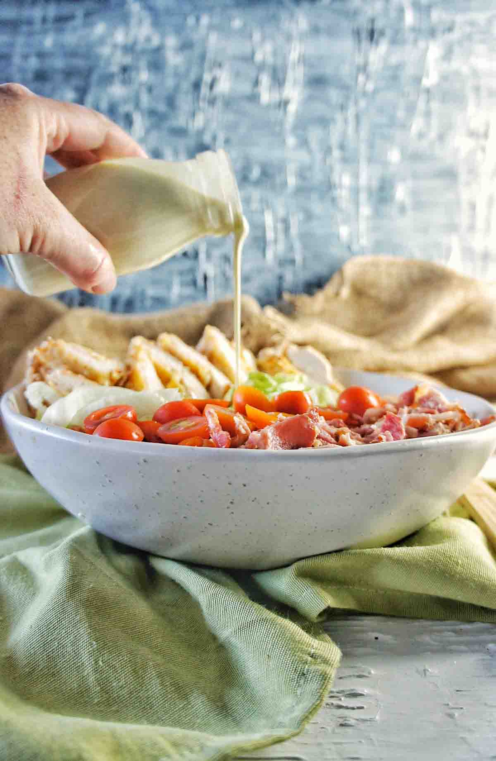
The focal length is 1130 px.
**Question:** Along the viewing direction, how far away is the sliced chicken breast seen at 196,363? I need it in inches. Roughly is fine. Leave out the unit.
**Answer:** 30

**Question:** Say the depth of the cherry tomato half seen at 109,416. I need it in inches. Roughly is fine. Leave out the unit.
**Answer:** 23

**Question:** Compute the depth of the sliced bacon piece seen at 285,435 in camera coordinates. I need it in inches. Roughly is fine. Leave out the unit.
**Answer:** 21

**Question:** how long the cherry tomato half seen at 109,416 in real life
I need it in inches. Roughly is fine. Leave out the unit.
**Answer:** 1

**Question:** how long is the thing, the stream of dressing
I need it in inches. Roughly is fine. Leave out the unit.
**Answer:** 4

